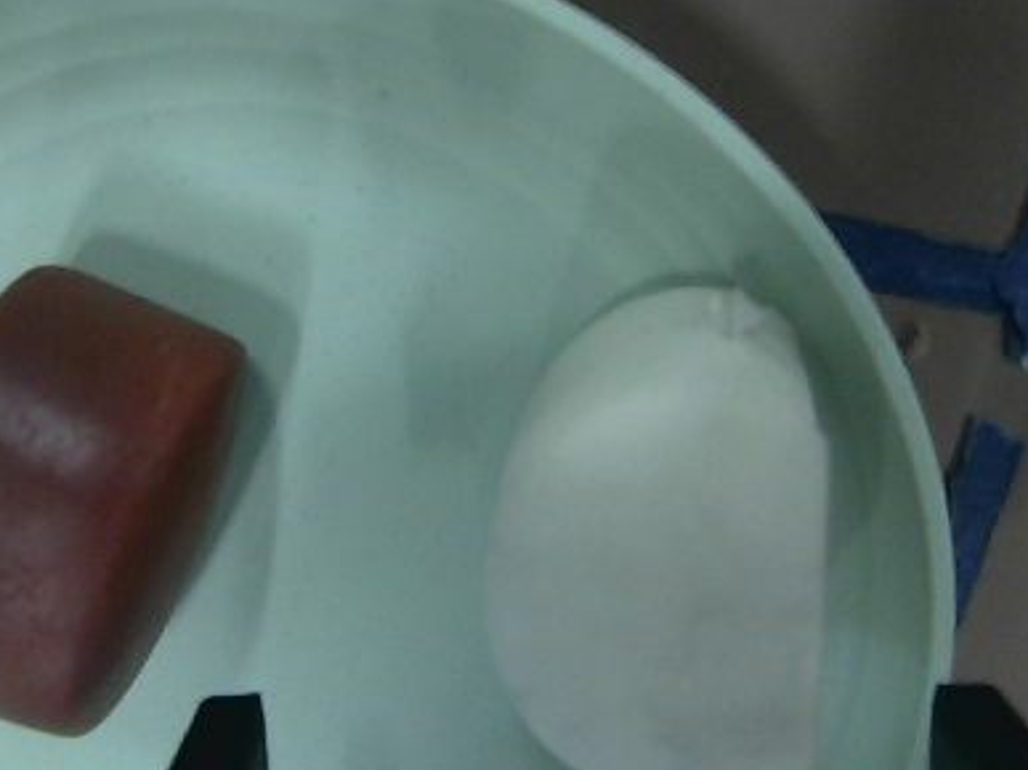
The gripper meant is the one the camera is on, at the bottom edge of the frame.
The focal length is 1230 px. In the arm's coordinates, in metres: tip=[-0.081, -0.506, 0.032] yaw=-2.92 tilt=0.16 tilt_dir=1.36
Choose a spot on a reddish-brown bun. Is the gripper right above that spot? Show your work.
Reddish-brown bun: at (49, 489)
Spot straight below the gripper: (591, 737)
Gap right in the image ≈ -0.067 m
Gap up in the image ≈ 0.036 m
Image right, in the arm's axes = (cos(yaw), sin(yaw)) = (cos(-2.92), sin(-2.92)) = (-0.976, -0.220)
Image up, in the arm's axes = (-sin(yaw), cos(yaw)) = (0.220, -0.976)
Move = gap right * image right + gap up * image up = -0.067 * (-0.976, -0.220) + 0.036 * (0.220, -0.976) = (0.073, -0.020) m
Goal = tip + move = (-0.081, -0.506) + (0.073, -0.020) = (-0.008, -0.526) m
Distance to move = sqrt(0.073^2 + (-0.020)^2) = 0.076 m
Lined up (within 0.02 m)? 0.076 >= 0.02, so no
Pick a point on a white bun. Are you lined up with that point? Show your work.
White bun: at (662, 545)
Spot straight below the gripper: (591, 737)
Gap right in the image ≈ 0.009 m
Gap up in the image ≈ 0.027 m
Image right, in the arm's axes = (cos(yaw), sin(yaw)) = (cos(-2.92), sin(-2.92)) = (-0.976, -0.220)
Image up, in the arm's axes = (-sin(yaw), cos(yaw)) = (0.220, -0.976)
Move = gap right * image right + gap up * image up = 0.009 * (-0.976, -0.220) + 0.027 * (0.220, -0.976) = (-0.003, -0.028) m
Goal = tip + move = (-0.081, -0.506) + (-0.003, -0.028) = (-0.084, -0.534) m
Distance to move = sqrt((-0.003)^2 + (-0.028)^2) = 0.028 m
Lined up (within 0.02 m)? 0.028 >= 0.02, so no
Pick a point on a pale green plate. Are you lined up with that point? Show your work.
Pale green plate: at (357, 83)
Spot straight below the gripper: (591, 737)
Gap right in the image ≈ -0.032 m
Gap up in the image ≈ 0.083 m
Image right, in the arm's axes = (cos(yaw), sin(yaw)) = (cos(-2.92), sin(-2.92)) = (-0.976, -0.220)
Image up, in the arm's axes = (-sin(yaw), cos(yaw)) = (0.220, -0.976)
Move = gap right * image right + gap up * image up = -0.032 * (-0.976, -0.220) + 0.083 * (0.220, -0.976) = (0.049, -0.074) m
Goal = tip + move = (-0.081, -0.506) + (0.049, -0.074) = (-0.032, -0.580) m
Distance to move = sqrt(0.049^2 + (-0.074)^2) = 0.089 m
Lined up (within 0.02 m)? 0.089 >= 0.02, so no
